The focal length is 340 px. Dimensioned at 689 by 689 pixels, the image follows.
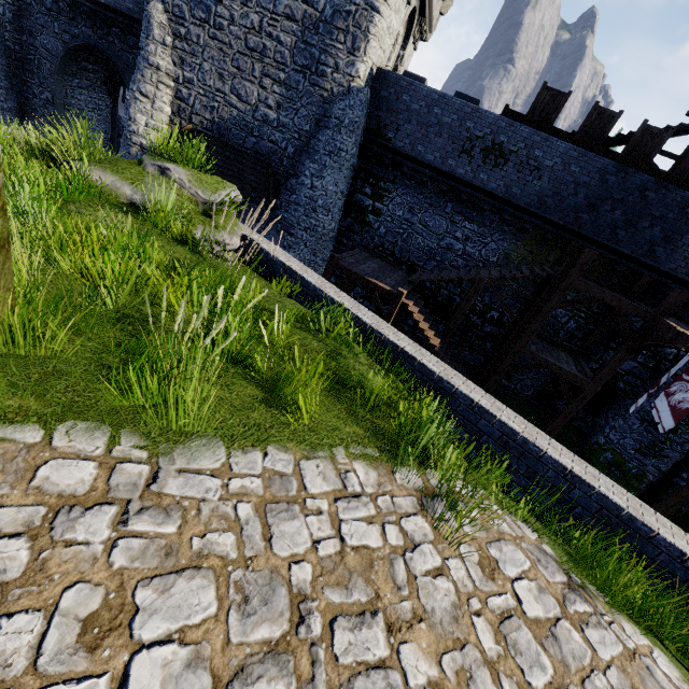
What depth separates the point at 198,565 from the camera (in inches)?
84.2

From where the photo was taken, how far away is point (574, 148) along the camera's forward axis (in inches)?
524

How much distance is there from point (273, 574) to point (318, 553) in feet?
1.16

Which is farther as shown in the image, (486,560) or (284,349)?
(284,349)

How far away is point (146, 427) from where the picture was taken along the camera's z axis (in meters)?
2.78

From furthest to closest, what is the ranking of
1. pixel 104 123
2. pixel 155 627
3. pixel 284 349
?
1. pixel 104 123
2. pixel 284 349
3. pixel 155 627

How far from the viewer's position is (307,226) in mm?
16062

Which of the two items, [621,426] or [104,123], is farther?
[104,123]

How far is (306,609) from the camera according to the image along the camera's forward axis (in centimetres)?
217

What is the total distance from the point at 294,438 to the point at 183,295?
8.77 ft

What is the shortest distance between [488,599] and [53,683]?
9.00 feet

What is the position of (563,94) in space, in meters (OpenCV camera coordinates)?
(8.67, -9.91, 13.64)

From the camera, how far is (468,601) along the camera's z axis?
2.63 meters

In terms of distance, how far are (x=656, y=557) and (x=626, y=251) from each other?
44.1 feet

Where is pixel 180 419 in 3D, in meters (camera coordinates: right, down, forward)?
(-1.42, 0.65, 2.98)

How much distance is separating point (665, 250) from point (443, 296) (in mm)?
8633

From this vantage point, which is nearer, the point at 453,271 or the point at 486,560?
the point at 486,560

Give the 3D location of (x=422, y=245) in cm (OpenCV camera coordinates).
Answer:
(388, -490, 1714)

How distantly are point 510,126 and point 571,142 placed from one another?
8.54 ft

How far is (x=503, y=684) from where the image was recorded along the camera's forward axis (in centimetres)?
225

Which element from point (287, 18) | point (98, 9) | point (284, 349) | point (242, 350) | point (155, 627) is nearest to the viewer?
point (155, 627)

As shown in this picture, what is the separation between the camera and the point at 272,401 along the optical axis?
3.62 m

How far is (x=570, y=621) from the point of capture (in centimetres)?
282
